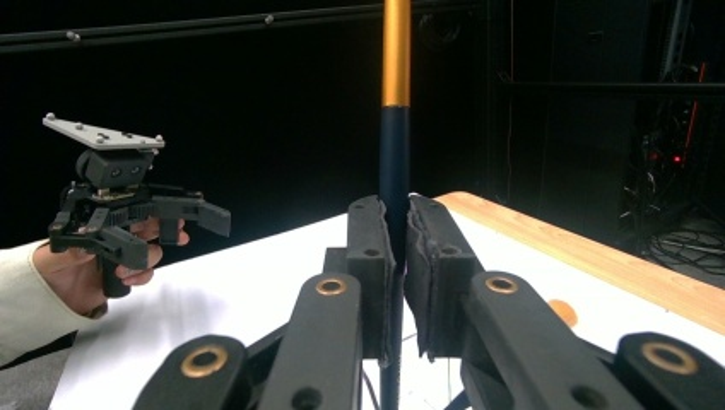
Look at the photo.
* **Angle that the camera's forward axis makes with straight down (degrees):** 68 deg
